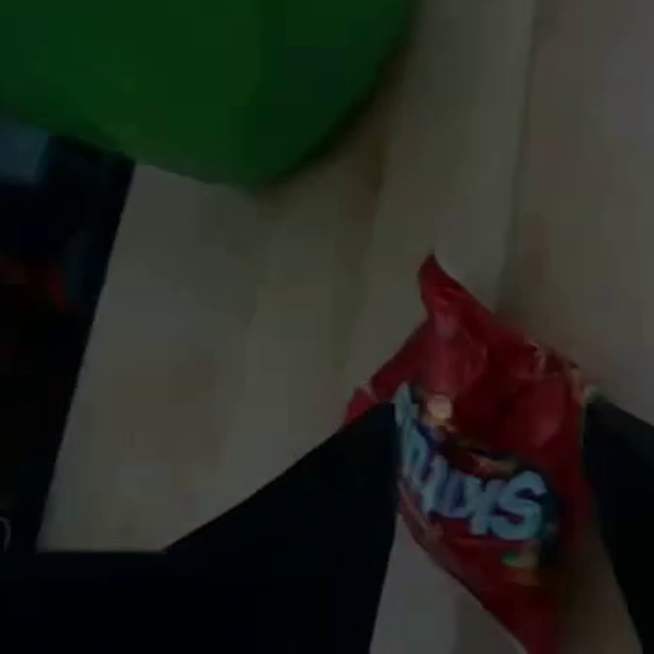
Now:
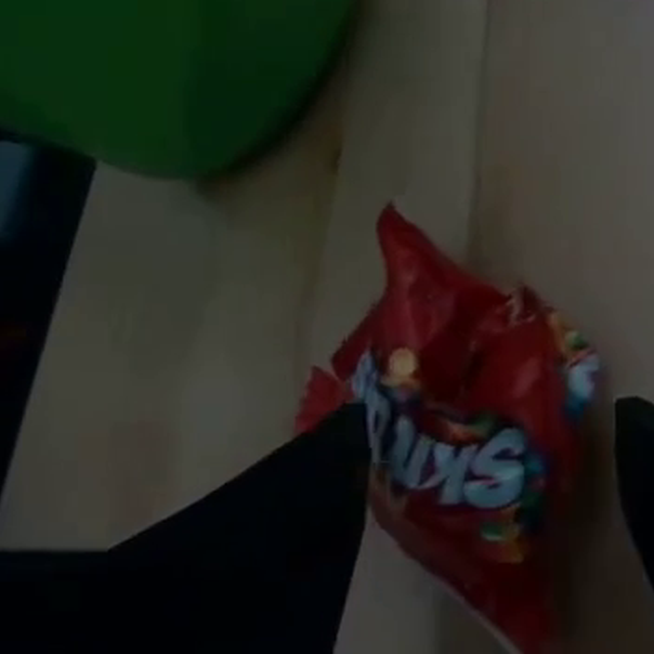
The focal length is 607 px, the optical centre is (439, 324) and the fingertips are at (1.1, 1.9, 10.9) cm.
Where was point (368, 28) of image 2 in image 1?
[416, 44]
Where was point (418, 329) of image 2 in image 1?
[455, 378]
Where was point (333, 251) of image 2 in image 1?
[374, 273]
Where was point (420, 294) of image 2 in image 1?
[457, 346]
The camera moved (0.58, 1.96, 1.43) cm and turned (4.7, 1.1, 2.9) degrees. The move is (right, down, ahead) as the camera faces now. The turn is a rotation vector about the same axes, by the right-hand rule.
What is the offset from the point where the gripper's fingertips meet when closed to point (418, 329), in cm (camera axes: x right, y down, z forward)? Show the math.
In image 1: (455, 378)
Lens distortion: small
Without the rotation = (455, 378) rotated by (-4.7, -1.1, -2.9) degrees = (447, 428)
Parallax in y = 428 − 329 = 99 px
Pixels from centre = 428 − 324 = 104 px
Depth = (focal length × move down − pixels from centre × move ahead) ÷ parallax = (607 × 1.96 − 104 × 1.43) ÷ 99 = (1189.72 − 148.72) ÷ 99 = 1041 ÷ 99 = 10.5 cm
Right of the camera = (x − centre x) × depth ÷ focal length = (418 − 439) × 10.5 ÷ 607 = -0.4 cm
Down from the camera = (y − centre y) × depth ÷ focal length = (329 − 324) × 10.5 ÷ 607 = 0.1 cm
From the fingertips = (right, down, depth) − fingertips = (-0.4, 0.1, 10.5) − (1.1, 1.9, 10.9) = (-1.5, -1.8, -0.4) cm
Is that point where the fingertips would close? maybe
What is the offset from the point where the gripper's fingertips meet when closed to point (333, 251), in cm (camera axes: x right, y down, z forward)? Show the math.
In image 1: (374, 273)
Lens distortion: small
Without the rotation = (374, 273) rotated by (-4.7, -1.1, -2.9) degrees = (361, 326)
Parallax in y = 326 − 251 = 75 px
Pixels from centre = 326 − 324 = 2 px
Depth = (focal length × move down − pixels from centre × move ahead) ÷ parallax = (607 × 1.96 − 2 × 1.43) ÷ 75 = (1189.72 − 2.86) ÷ 75 = 1186.86 ÷ 75 = 15.8 cm
Right of the camera = (x − centre x) × depth ÷ focal length = (333 − 439) × 15.8 ÷ 607 = -2.8 cm
Down from the camera = (y − centre y) × depth ÷ focal length = (251 − 324) × 15.8 ÷ 607 = -1.9 cm
From the fingertips = (right, down, depth) − fingertips = (-2.8, -1.9, 15.8) − (1.1, 1.9, 10.9) = (-3.9, -3.8, 4.9) cm
Is that point where the fingertips would close? no
